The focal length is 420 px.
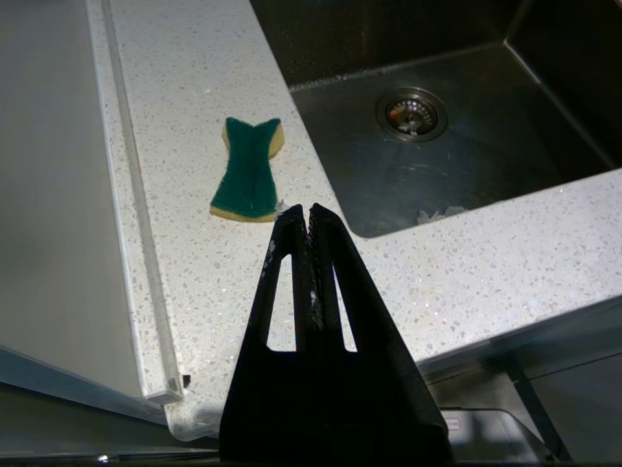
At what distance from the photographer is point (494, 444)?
0.862 metres

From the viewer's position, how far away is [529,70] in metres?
0.777

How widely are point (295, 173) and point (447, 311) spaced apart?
17.1cm

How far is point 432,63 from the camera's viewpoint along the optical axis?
0.783 meters

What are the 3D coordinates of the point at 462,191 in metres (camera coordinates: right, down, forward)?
(0.225, -0.063, 0.659)

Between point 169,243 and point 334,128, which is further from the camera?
point 334,128

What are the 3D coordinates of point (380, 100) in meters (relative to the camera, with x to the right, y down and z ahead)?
(0.115, -0.226, 0.733)

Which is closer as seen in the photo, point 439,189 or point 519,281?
point 519,281

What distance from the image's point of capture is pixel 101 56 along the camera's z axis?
14.32 inches

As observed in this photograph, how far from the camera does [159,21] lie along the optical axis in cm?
46.0

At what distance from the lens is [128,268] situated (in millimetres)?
277

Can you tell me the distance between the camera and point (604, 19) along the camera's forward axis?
566 millimetres

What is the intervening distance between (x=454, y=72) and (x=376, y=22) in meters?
0.185

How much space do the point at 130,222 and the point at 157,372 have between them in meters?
0.111

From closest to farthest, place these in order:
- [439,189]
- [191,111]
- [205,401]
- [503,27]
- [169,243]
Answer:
[205,401] → [169,243] → [191,111] → [439,189] → [503,27]

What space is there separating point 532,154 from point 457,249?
1.434 ft

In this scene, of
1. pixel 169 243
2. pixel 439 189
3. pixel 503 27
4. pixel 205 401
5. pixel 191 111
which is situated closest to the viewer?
pixel 205 401

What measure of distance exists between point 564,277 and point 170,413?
0.315 metres

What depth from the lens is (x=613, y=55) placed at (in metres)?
0.578

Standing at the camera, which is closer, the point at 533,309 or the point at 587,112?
the point at 533,309

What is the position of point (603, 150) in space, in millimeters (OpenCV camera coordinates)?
(435, -125, 673)

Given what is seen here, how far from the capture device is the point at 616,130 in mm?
638

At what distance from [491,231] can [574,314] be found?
0.284 ft
